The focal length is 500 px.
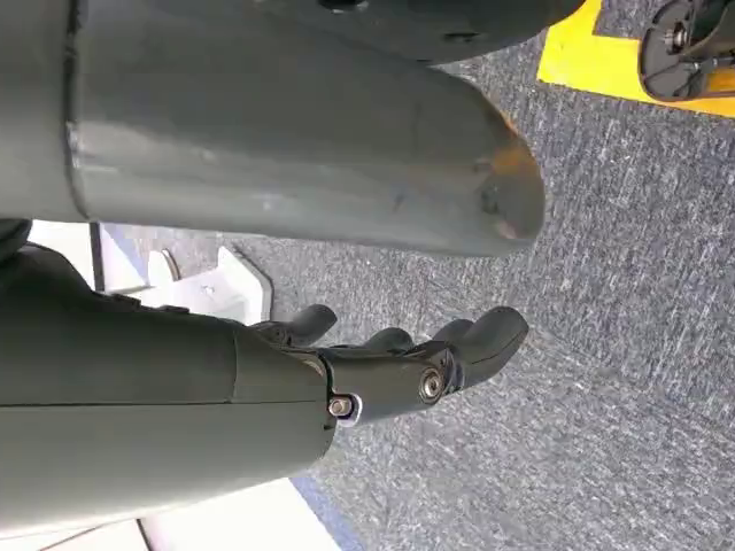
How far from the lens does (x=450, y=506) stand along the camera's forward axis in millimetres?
834

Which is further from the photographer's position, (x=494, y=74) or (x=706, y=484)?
(x=494, y=74)

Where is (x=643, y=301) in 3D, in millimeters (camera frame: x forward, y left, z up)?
(546, -310, -29)

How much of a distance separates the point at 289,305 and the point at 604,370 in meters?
0.74

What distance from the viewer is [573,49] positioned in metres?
0.58

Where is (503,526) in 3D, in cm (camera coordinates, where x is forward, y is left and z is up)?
(74.4, -20.8, -38.3)

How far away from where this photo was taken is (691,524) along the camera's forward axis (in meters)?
0.53

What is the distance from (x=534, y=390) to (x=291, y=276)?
2.110ft

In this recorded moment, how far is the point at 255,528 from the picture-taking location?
4.326 ft

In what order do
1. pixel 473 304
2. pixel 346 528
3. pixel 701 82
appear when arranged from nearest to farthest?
pixel 701 82 → pixel 473 304 → pixel 346 528

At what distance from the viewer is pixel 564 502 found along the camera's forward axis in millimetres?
656

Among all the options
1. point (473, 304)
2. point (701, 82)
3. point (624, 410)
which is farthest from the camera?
point (473, 304)

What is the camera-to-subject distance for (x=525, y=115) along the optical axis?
2.089 ft

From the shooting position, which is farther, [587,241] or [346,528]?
[346,528]

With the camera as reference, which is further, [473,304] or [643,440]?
[473,304]

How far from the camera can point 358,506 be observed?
41.55 inches

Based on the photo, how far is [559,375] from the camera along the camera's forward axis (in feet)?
2.10

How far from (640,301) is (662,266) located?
0.152 feet

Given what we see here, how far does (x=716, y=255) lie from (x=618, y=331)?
135 mm

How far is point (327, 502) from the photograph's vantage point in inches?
45.58

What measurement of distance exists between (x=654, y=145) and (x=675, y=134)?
23 millimetres

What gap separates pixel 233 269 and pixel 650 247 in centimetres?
103.4

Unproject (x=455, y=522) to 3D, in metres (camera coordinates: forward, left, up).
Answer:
(0.829, -0.149, -0.418)
